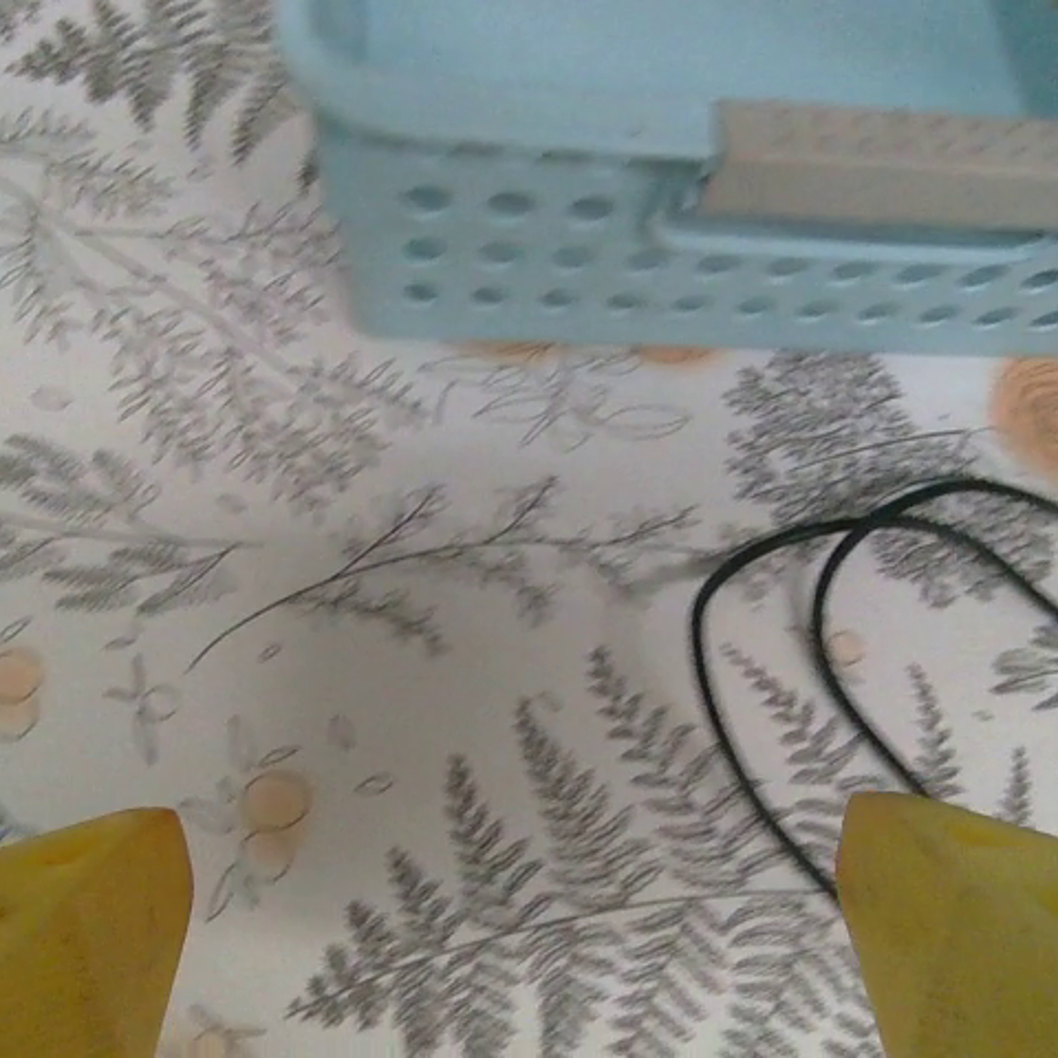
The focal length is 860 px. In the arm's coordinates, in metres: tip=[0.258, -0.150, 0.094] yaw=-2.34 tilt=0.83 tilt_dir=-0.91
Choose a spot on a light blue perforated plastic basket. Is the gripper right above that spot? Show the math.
Light blue perforated plastic basket: pixel (521, 148)
Spot straight below the gripper: (449, 852)
Offset right in the picture ≈ 0.001 m
Offset up in the picture ≈ 0.094 m
Picture right, in the arm's axes = (cos(yaw), sin(yaw)) = (cos(-2.34), sin(-2.34)) = (-0.696, -0.718)
Picture up, in the arm's axes = (-sin(yaw), cos(yaw)) = (0.718, -0.696)
Move = offset right · picture right + offset up · picture up = 0.001 · (-0.696, -0.718) + 0.094 · (0.718, -0.696) = (0.067, -0.066) m
New position = tip + move = (0.258, -0.150) + (0.067, -0.066) = (0.325, -0.216) m
Distance to move = √(0.067² + (-0.066)²) = 0.094 m
Lined up (within 0.02 m)? 0.094 ≥ 0.02, so no
